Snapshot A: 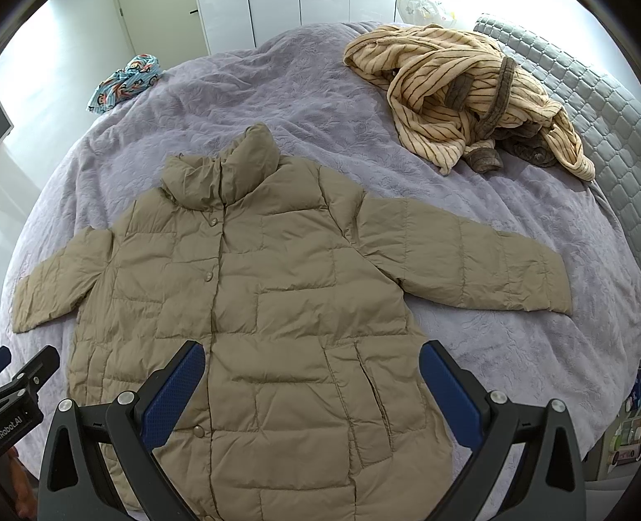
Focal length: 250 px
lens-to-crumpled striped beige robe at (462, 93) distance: 48.5 centimetres
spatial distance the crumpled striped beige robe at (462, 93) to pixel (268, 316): 70.5 centimetres
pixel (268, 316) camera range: 37.8 centimetres
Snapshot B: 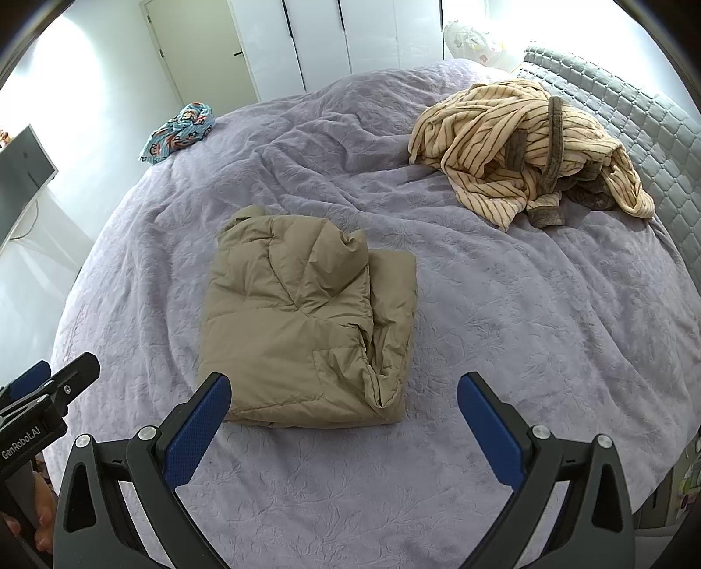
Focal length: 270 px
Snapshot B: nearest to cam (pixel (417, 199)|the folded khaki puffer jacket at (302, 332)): The folded khaki puffer jacket at (302, 332)
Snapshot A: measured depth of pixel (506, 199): 49.3 centimetres
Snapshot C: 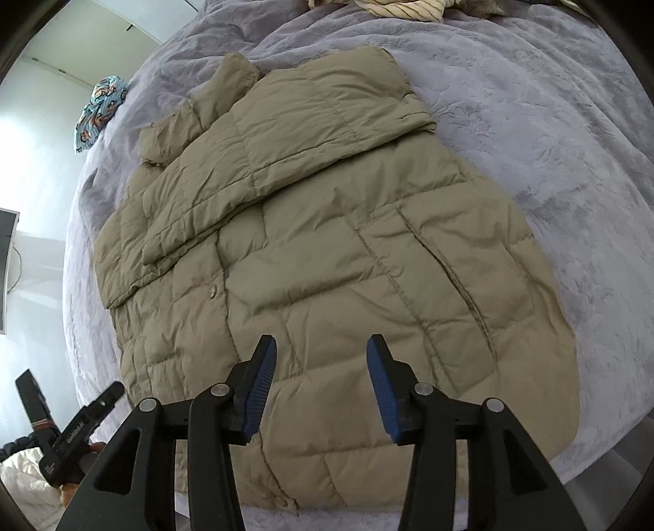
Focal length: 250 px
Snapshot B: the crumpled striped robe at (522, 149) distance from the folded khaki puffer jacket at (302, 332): 58.2 centimetres
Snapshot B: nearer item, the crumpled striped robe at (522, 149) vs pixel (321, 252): Pixel (321, 252)
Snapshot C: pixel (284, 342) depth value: 20.2 centimetres
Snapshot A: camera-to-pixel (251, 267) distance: 42.9 centimetres
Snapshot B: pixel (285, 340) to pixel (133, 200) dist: 97.1 centimetres
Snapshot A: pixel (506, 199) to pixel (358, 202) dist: 38.8 centimetres
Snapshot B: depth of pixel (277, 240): 39.4 centimetres
